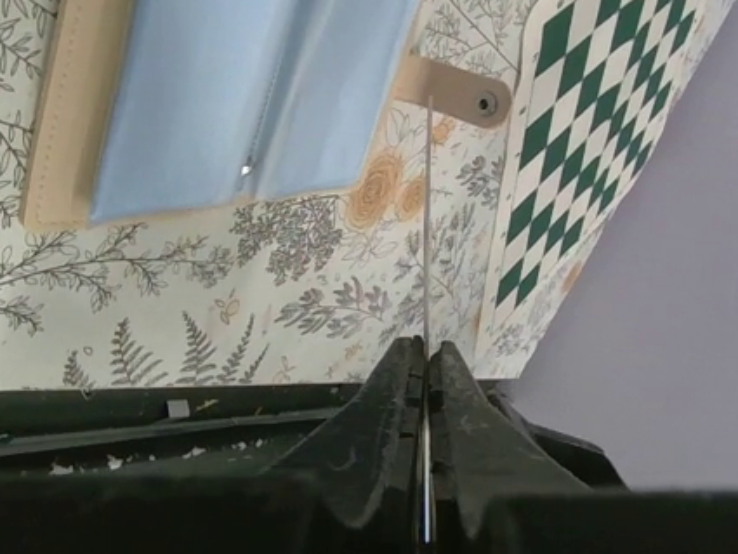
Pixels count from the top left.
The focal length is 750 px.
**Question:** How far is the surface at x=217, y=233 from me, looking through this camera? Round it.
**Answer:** 28 cm

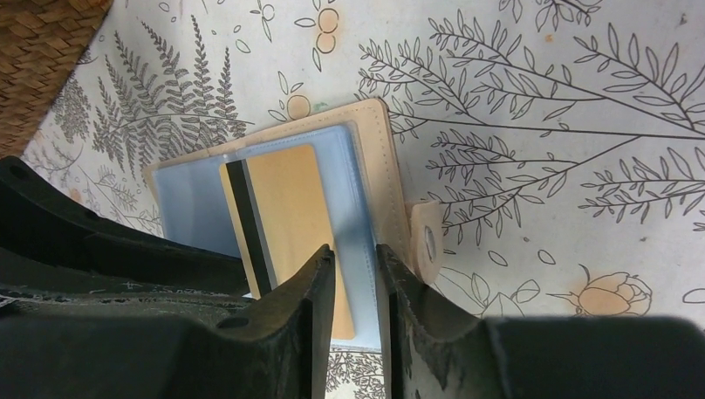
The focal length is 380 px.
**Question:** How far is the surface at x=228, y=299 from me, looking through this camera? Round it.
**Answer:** 16 cm

